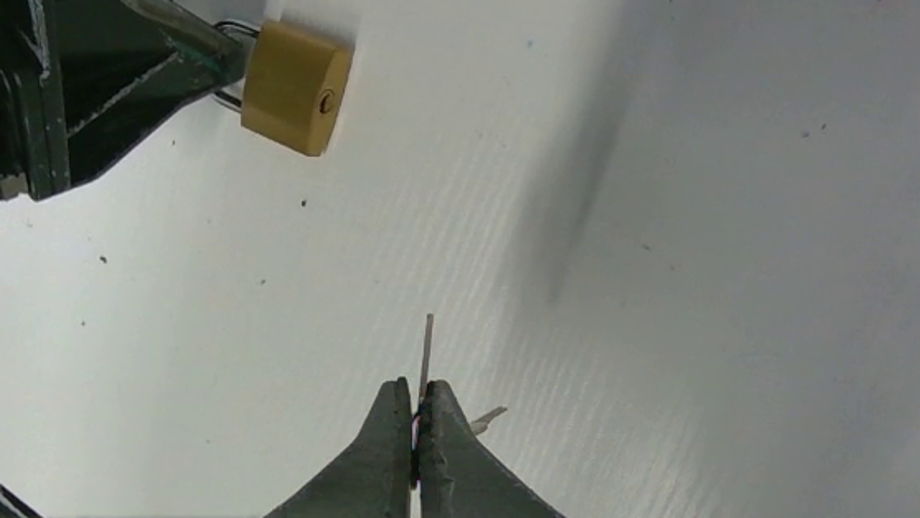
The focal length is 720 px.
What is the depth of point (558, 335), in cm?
21.7
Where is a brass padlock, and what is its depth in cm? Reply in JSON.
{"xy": [299, 63], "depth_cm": 22.3}
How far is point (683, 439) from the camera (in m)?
0.205
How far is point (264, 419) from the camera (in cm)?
27.6
